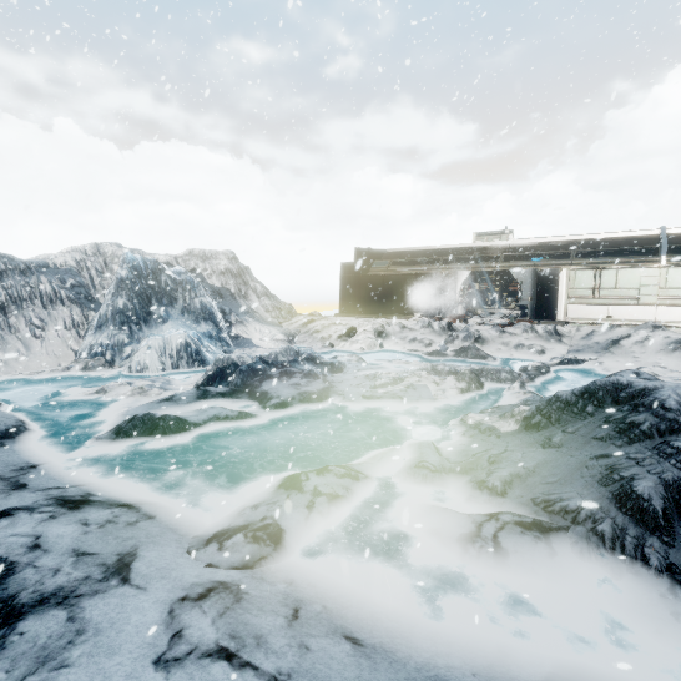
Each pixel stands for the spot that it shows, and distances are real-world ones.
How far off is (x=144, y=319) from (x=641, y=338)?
2201 centimetres

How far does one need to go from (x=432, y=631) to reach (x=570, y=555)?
2.24 metres

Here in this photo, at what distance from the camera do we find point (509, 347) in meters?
17.9

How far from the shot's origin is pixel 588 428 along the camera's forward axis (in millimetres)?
7160

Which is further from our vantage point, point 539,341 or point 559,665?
point 539,341

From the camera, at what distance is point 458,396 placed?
38.4 feet

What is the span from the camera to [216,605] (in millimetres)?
3949

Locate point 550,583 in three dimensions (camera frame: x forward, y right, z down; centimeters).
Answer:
(465, 247, 286)

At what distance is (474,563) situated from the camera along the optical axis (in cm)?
495

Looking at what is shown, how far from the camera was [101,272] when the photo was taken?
2290cm

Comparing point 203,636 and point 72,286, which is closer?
point 203,636

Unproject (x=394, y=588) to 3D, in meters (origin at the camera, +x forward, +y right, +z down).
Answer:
(4.70, 0.65, 2.95)

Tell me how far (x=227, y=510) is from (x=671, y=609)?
567cm

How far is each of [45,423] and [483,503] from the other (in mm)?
10898

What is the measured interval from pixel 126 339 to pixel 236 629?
16941 millimetres

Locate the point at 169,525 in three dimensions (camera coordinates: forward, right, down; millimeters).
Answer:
(5637, -2439, 2641)

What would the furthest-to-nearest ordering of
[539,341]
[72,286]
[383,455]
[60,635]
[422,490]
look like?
[72,286] > [539,341] > [383,455] > [422,490] > [60,635]

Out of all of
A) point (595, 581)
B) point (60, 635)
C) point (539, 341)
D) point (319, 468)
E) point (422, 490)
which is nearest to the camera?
point (60, 635)

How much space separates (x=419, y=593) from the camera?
4634mm

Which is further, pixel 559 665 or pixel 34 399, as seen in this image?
pixel 34 399

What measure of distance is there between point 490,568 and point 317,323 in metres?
20.2

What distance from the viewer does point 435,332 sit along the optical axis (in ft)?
67.3

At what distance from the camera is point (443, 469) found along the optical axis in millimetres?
7095
